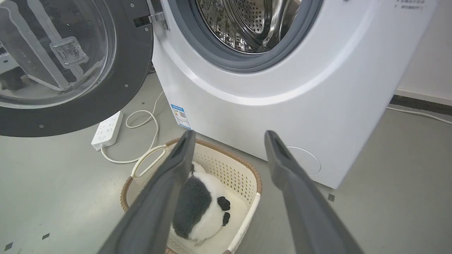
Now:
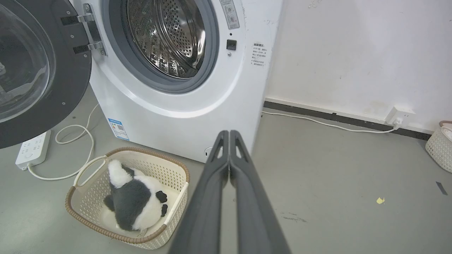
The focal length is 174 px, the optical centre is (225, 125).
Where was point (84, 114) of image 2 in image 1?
[151, 100]
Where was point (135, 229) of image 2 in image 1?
[191, 238]
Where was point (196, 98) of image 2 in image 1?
[276, 78]
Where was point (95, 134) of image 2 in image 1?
[160, 120]
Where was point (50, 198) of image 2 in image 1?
[115, 182]
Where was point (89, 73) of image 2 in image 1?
[151, 50]
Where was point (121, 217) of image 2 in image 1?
[177, 222]
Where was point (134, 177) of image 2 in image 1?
[193, 173]
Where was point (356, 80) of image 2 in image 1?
out of view
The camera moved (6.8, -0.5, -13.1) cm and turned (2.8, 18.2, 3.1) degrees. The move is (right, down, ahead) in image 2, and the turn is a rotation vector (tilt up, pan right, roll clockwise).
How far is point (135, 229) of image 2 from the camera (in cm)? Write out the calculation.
Same point in image 1: (191, 238)
Lens distortion: small
With the camera's turn undone = (191, 238) rotated by (-2.8, -18.2, -3.1) degrees = (133, 269)
Parallax in y = 269 - 229 = 40 px
Pixels from centre = 269 - 125 = 144 px
Depth = (focal length * move down - pixels from centre * move ahead) / parallax = (174 * (-0.5) - 144 * (-13.1)) / 40 = (-87 - (-1886.4)) / 40 = 1799.4 / 40 = 45.0 cm
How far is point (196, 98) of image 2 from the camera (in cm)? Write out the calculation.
Same point in image 1: (276, 78)
Lens distortion: small
With the camera's turn undone = (276, 78) rotated by (-2.8, -18.2, -3.1) degrees = (217, 88)
Parallax in x = 217 - 196 = 21 px
Pixels from centre = 217 - 225 = -8 px
Depth = (focal length * move right - pixels from centre * move ahead) / parallax = (174 * 6.8 - (-8) * (-13.1)) / 21 = (1183.2 - 104.8) / 21 = 1078.4 / 21 = 51.4 cm
